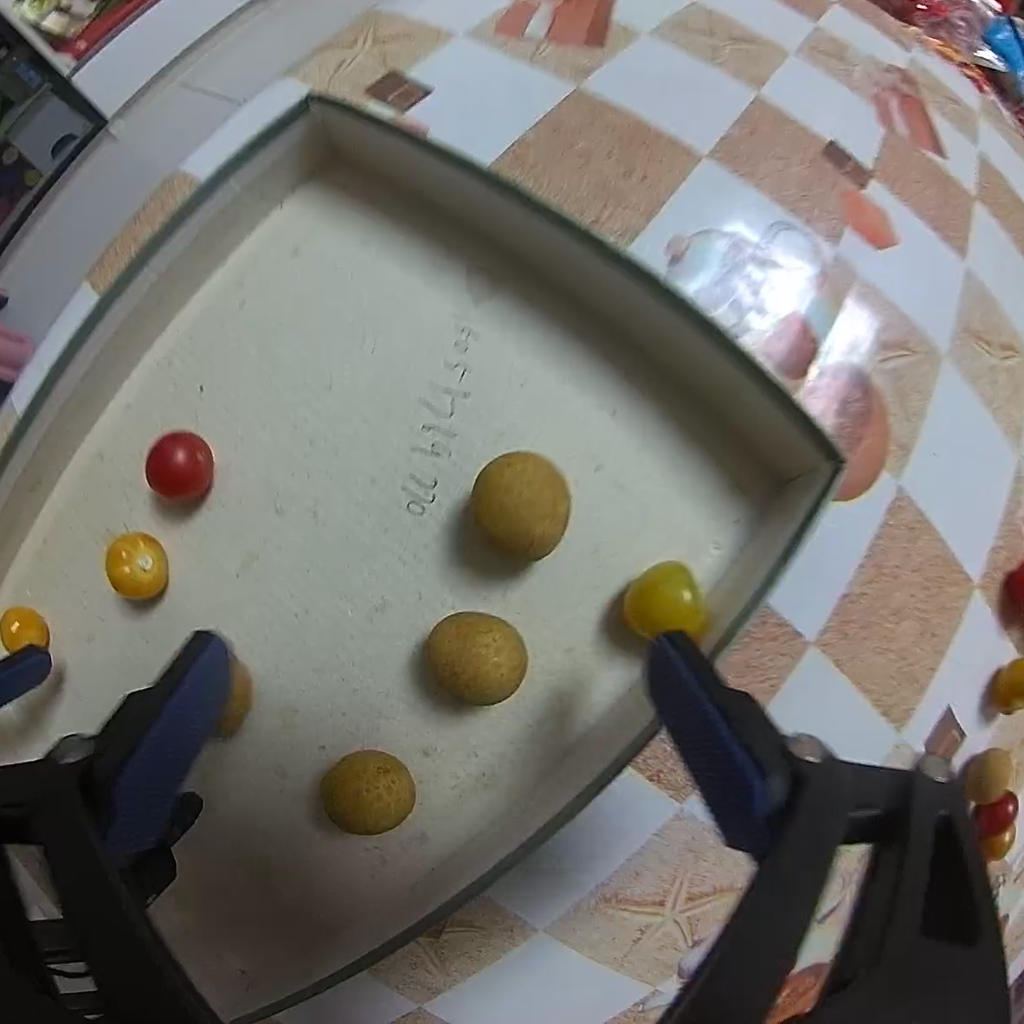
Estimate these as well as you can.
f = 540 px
<question>Which half of the picture would contain the red cherry tomato at (179, 466), left or right, after a flip that keeps the top and bottom edges where they are?
[1] left
[2] right</question>
<answer>2</answer>
<question>To make the red cherry tomato at (179, 466)'s bounding box enclose the tan round fruit at (477, 654) as well, do you extend it on the right or left side?
[1] left
[2] right</question>
<answer>2</answer>
<question>From the camera's view, is the claim 'the tan round fruit at (477, 654) is not right of the yellow tomato at (136, 561)' mistaken?
[1] yes
[2] no</question>
<answer>1</answer>
